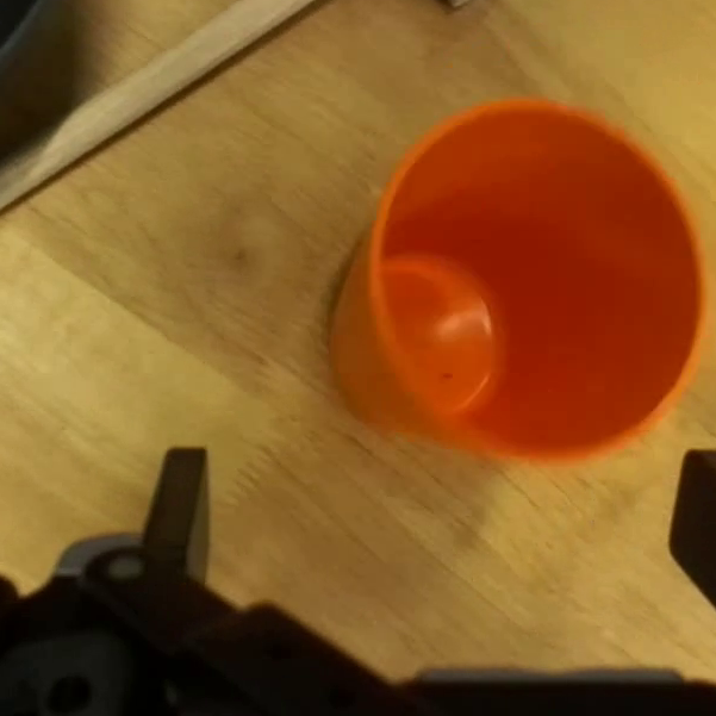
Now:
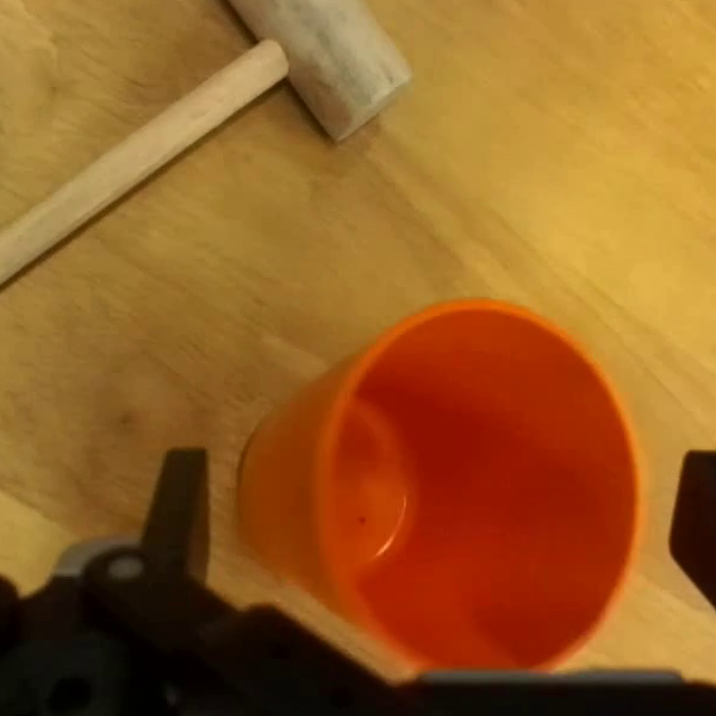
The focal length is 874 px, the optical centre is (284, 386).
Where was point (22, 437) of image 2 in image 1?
[147, 264]
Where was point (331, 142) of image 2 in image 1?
[449, 7]
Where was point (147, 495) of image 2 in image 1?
[256, 326]
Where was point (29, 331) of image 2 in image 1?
[157, 168]
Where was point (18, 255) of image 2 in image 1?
[152, 91]
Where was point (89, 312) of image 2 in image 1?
[212, 155]
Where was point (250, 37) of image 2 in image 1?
out of view
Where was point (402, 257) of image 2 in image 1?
hidden
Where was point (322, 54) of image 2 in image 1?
out of view
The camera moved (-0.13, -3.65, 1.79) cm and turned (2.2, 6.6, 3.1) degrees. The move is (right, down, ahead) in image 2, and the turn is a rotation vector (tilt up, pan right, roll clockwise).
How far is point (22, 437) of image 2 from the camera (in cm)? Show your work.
Match in image 1: (147, 264)
Lens distortion: small
Corrected for the turn = (147, 264) rotated by (-2.2, -6.6, -3.1) degrees = (37, 306)
Shift in y = 306 − 437 = -131 px
Pixels from centre = 306 − 386 = -80 px
Depth = (focal length × move down − pixels from centre × move ahead) ÷ shift = (874 × (-3.65) − (-80) × 1.79) ÷ (-131) = (-3190.1 − (-143.2)) ÷ (-131) = -3046.9 ÷ (-131) = 23.3 cm
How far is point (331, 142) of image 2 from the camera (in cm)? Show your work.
Match in image 1: (449, 7)
Lens distortion: small
Corrected for the turn = (449, 7) rotated by (-2.2, -6.6, -3.1) degrees = (326, 46)
Shift in y = 46 − 142 = -96 px
Pixels from centre = 46 − 386 = -340 px
Depth = (focal length × move down − pixels from centre × move ahead) ÷ shift = (874 × (-3.65) − (-340) × 1.79) ÷ (-96) = (-3190.1 − (-608.6)) ÷ (-96) = -2581.5 ÷ (-96) = 26.9 cm
